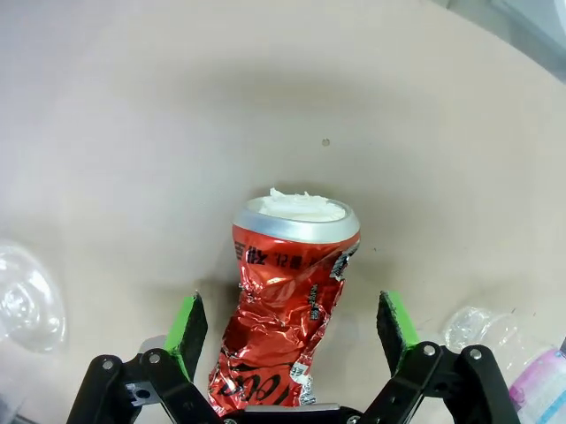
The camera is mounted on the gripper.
I need to know: is the crushed red can over 10 in from the camera?

no

